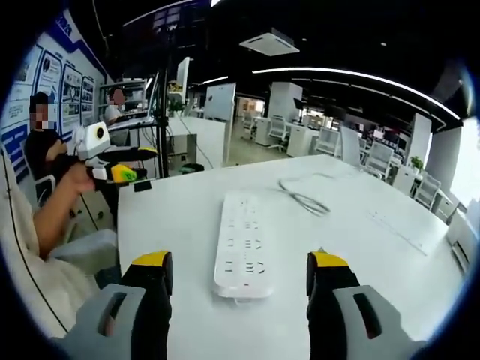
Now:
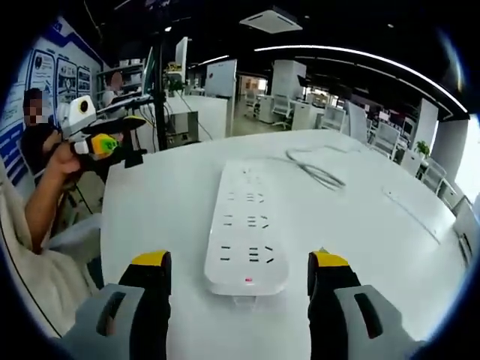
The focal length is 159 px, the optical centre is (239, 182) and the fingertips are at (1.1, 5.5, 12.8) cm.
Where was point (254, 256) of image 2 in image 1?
[249, 269]
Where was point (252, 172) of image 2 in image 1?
[249, 203]
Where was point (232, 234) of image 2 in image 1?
[233, 253]
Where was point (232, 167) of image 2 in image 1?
[231, 198]
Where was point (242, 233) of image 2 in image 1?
[241, 252]
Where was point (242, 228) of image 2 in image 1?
[241, 248]
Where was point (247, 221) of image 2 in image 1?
[245, 243]
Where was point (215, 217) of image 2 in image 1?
[220, 240]
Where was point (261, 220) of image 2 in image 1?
[255, 242]
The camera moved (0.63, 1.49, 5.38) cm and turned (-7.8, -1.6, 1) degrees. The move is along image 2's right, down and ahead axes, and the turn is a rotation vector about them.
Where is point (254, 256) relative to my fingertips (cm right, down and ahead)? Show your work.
In image 1: (249, 269)
Lens distortion: too large to triangulate
Estimated depth ≈ 12.6 cm
Right of the camera ≈ 1.3 cm
Down from the camera ≈ 6.5 cm
Offset = (right, down, depth) − fingertips = (1.3, 6.5, 12.6) − (1.1, 5.5, 12.8) = (0.2, 1.0, -0.2) cm
Would closing now pinch that exact spot? yes
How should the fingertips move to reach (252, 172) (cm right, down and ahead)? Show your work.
In image 1: (249, 203)
Lens distortion: small
Corrected for the turn = (249, 203) rotated by (7.8, 1.6, -1) degrees = (254, 181)
Shift in y = 181 − 172 = 9 px, too small to triangulate
Estimated depth ≈ 25.6 cm
Right of the camera = (x − centre x) × depth ÷ focal length = (252 − 239) × 25.6 ÷ 159 = 2.1 cm
Down from the camera = (y − centre y) × depth ÷ focal length = (172 − 182) × 25.6 ÷ 159 = -1.6 cm
Offset = (right, down, depth) − fingertips = (2.1, -1.6, 25.6) − (1.1, 5.5, 12.8) = (1.0, -7.1, 12.8) cm
Would closing now pinch that exact spot? no
